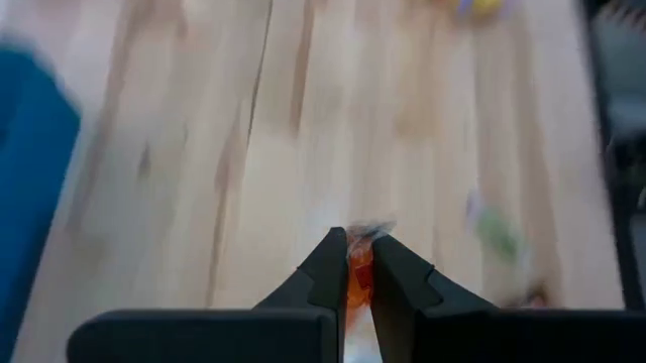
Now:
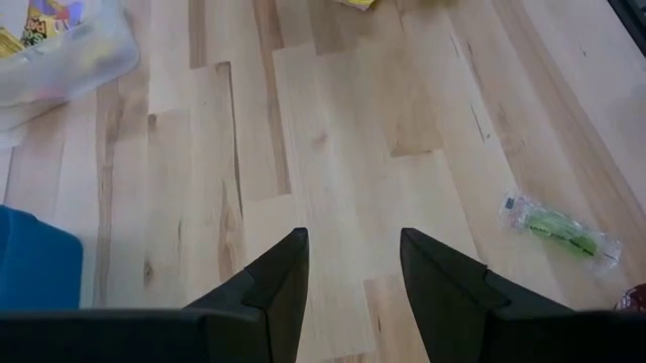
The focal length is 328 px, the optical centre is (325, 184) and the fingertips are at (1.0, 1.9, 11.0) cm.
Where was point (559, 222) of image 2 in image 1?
[498, 228]
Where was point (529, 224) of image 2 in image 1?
[477, 226]
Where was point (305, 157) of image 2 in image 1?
[320, 104]
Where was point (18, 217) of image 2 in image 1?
[39, 78]
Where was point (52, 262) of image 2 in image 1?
[56, 130]
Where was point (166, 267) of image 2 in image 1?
[162, 166]
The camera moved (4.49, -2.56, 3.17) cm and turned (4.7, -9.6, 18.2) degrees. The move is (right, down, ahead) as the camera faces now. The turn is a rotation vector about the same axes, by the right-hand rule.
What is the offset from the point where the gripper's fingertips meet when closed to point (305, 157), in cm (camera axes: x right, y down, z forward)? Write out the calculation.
Match in image 1: (320, 104)
Lens distortion: small
With the camera's turn undone = (320, 104) rotated by (-4.7, 9.6, -18.2) degrees = (354, 128)
Disparity in x = 354 - 305 = 49 px
Pixels from centre = 354 - 325 = 29 px
Depth = (focal length × move right - pixels from centre × move ahead) / disparity = (328 × 4.49 - 29 × 3.17) / 49 = (1472.72 - 91.93) / 49 = 1380.79 / 49 = 28.2 cm
Right of the camera = (x - centre x) × depth / focal length = (305 - 325) × 28.2 / 328 = -1.7 cm
Down from the camera = (y - centre y) × depth / focal length = (157 - 184) × 28.2 / 328 = -2.3 cm
Offset = (right, down, depth) - fingertips = (-1.7, -2.3, 28.2) - (1.0, 1.9, 11.0) = (-2.7, -4.2, 17.2) cm
Between the fingers? no
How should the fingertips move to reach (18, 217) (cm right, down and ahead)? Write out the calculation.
Match in image 1: (39, 78)
Lens distortion: small
With the camera's turn undone = (39, 78) rotated by (-4.7, 9.6, -18.2) degrees = (114, 191)
Disparity in x = 114 - 18 = 96 px
Pixels from centre = 114 - 325 = -211 px
Depth = (focal length × move right - pixels from centre × move ahead) / disparity = (328 × 4.49 - (-211) × 3.17) / 96 = (1472.72 - (-668.87)) / 96 = 2141.59 / 96 = 22.3 cm
Right of the camera ≈ -21.2 cm
Down from the camera ≈ 2.3 cm
Offset = (right, down, depth) - fingertips = (-21.2, 2.3, 22.3) - (1.0, 1.9, 11.0) = (-22.2, 0.4, 11.3) cm
Between the fingers? no
